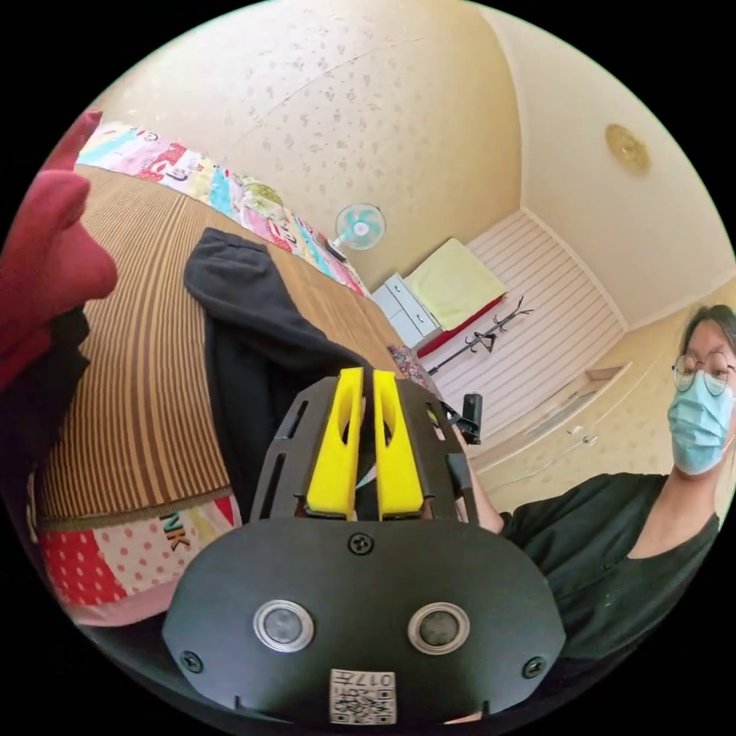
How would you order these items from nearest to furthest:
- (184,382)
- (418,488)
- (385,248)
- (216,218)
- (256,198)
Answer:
(418,488), (184,382), (216,218), (256,198), (385,248)

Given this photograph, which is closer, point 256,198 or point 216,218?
point 216,218

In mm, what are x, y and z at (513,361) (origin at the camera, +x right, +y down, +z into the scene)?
(1893, -194, 2513)

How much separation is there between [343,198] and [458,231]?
1.730m

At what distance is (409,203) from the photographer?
1.754m

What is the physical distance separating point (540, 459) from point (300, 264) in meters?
2.169

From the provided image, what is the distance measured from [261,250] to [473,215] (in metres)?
2.878

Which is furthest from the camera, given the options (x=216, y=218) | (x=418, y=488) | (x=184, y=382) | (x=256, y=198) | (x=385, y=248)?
(x=385, y=248)

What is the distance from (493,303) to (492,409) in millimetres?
1403

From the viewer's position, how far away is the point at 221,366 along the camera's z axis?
325 mm

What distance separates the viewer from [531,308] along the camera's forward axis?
2.368 metres

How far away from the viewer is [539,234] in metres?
2.208

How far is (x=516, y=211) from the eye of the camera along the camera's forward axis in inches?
90.55

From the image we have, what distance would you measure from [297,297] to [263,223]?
23.79 inches

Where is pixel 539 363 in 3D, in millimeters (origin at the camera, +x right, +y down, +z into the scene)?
(2239, -173, 2361)

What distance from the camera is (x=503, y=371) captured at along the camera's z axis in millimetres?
2577

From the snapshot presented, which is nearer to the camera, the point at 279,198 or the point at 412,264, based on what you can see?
the point at 279,198

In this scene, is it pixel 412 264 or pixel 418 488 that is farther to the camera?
pixel 412 264

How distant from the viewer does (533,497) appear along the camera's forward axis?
1.020m

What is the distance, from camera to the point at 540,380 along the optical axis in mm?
2360

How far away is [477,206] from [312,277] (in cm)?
260.1

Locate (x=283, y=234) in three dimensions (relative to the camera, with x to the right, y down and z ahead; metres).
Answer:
(-0.496, -0.801, 1.010)

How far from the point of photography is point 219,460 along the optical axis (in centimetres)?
25.2
